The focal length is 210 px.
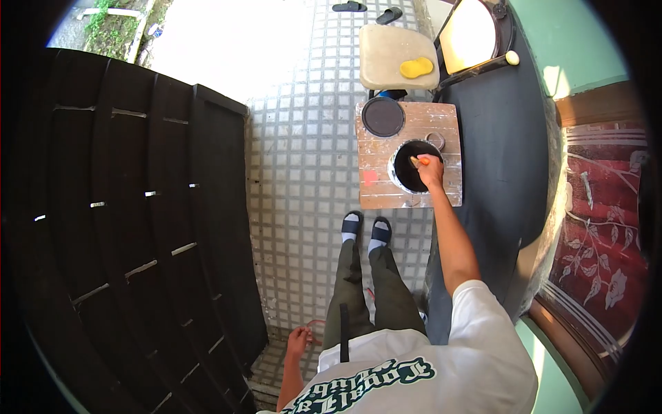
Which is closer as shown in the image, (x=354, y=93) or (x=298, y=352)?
(x=298, y=352)

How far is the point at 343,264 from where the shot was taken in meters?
1.016

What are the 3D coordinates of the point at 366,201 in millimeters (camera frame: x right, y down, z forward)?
(145, -29, 864)

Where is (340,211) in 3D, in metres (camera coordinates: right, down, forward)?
(0.056, 0.020, 1.311)

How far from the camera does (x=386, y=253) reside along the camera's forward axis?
1.156 m

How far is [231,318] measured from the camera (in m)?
1.084

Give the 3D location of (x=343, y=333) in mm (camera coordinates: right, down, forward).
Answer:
(37, 379, 560)

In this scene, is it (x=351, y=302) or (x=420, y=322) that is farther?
(x=351, y=302)

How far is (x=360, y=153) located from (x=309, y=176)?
552 millimetres

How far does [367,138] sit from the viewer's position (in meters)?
0.819

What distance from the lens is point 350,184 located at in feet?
4.211

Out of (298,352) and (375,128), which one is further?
(375,128)

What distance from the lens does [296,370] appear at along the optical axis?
477 millimetres

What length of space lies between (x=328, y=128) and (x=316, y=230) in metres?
0.651

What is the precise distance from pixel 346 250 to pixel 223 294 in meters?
0.770

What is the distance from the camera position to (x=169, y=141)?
76.2 cm

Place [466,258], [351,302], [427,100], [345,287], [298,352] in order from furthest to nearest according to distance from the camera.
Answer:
1. [427,100]
2. [345,287]
3. [351,302]
4. [298,352]
5. [466,258]

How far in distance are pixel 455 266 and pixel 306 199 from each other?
1077 mm

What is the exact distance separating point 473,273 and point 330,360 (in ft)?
1.424

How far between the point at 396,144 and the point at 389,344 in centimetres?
71.1

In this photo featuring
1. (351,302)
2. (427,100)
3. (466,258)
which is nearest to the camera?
(466,258)

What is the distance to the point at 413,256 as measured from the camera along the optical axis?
50.62 inches

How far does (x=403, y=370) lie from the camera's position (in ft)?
0.751
